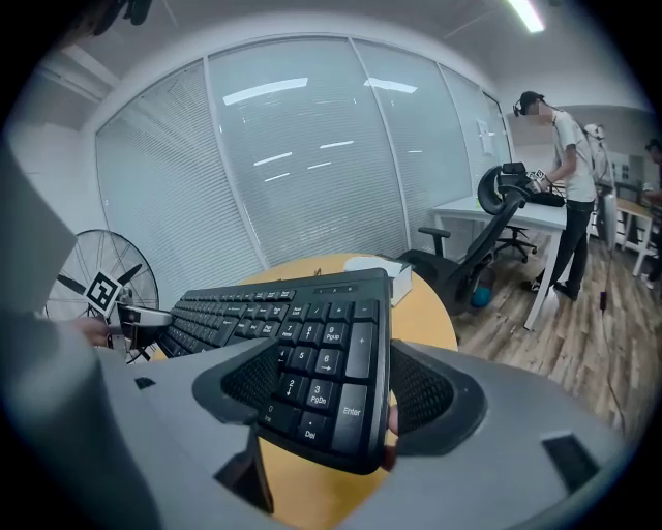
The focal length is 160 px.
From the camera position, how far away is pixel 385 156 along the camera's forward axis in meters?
0.916

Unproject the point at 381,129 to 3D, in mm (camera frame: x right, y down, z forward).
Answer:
(337, -906, 850)

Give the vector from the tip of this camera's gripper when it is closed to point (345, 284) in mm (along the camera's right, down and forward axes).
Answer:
(18, -37, 13)

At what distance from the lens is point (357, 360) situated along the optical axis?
0.258 ft

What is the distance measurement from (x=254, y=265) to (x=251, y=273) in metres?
0.058

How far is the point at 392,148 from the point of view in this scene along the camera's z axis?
0.908m

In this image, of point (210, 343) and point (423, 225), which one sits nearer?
point (210, 343)

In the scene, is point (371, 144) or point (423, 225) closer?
point (371, 144)

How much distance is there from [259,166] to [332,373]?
39.12 inches

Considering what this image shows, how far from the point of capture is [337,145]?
82.3cm

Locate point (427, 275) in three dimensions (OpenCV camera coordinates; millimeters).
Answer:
(614, 83, 907)

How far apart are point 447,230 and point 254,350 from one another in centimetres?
149.1

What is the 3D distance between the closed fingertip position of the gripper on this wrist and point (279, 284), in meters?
0.058

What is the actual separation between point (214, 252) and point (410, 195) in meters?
1.382

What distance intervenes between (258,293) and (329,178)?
0.918m

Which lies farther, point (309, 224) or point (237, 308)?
point (309, 224)

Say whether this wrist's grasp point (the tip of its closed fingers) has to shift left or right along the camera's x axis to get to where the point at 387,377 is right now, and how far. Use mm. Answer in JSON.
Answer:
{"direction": "right", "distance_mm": 37}

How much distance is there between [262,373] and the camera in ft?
0.223

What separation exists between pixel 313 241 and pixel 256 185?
474 mm

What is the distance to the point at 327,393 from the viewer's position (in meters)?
0.069

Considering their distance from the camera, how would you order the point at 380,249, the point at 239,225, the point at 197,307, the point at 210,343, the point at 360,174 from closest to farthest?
the point at 210,343 → the point at 197,307 → the point at 239,225 → the point at 360,174 → the point at 380,249

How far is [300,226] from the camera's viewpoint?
91.6cm

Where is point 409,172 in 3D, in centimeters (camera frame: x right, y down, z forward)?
(57.1, -66.8, 99.2)

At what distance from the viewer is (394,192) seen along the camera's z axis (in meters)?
1.009

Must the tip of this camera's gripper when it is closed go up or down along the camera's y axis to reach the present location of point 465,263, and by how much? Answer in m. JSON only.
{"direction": "up", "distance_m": 0.051}

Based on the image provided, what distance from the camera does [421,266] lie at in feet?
3.254

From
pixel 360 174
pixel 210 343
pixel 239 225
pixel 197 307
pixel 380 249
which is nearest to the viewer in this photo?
pixel 210 343
